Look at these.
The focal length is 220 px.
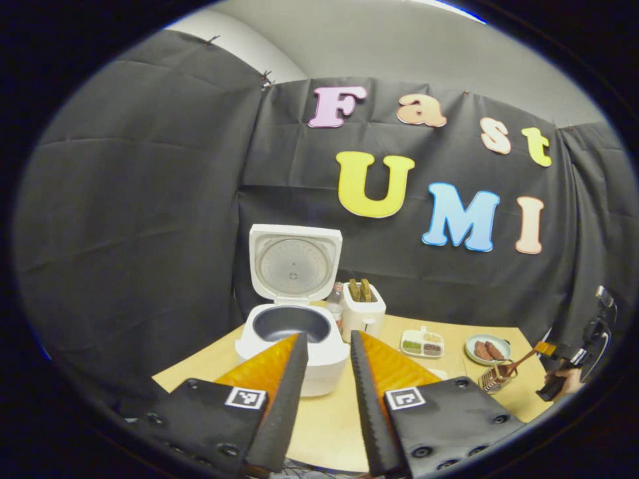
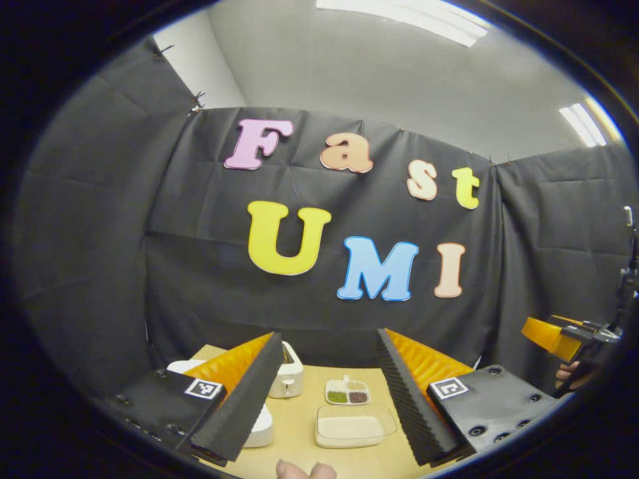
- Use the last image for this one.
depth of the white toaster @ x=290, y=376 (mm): 533
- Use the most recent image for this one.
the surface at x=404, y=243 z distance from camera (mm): 880
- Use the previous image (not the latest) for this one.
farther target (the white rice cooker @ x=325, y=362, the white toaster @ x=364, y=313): white toaster
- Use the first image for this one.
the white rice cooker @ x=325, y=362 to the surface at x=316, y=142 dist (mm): 1036
